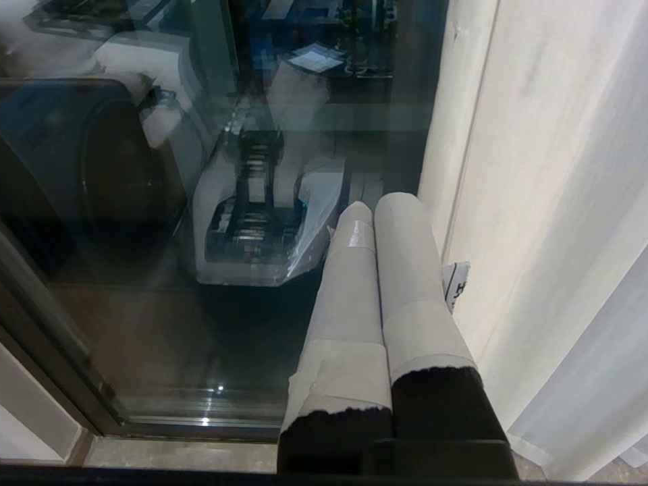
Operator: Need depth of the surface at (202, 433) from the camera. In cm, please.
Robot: Approximately 103.8 cm.
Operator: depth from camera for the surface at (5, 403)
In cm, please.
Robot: It's 91.1 cm away.
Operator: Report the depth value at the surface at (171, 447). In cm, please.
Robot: I'd estimate 104.6 cm.
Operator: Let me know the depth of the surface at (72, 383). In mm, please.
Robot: Maybe 976 mm.
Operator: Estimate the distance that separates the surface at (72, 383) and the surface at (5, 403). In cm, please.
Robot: Estimated: 12.2 cm.
